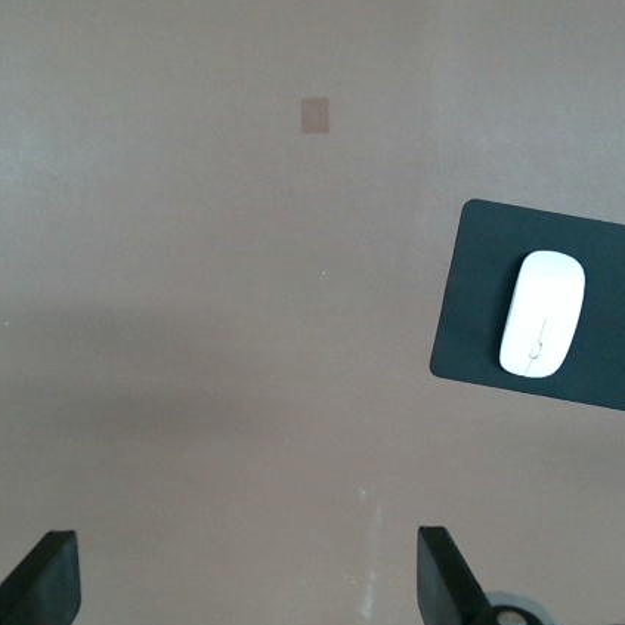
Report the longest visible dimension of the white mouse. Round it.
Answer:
approx. 0.11 metres
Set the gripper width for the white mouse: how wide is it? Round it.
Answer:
approx. 0.06 metres
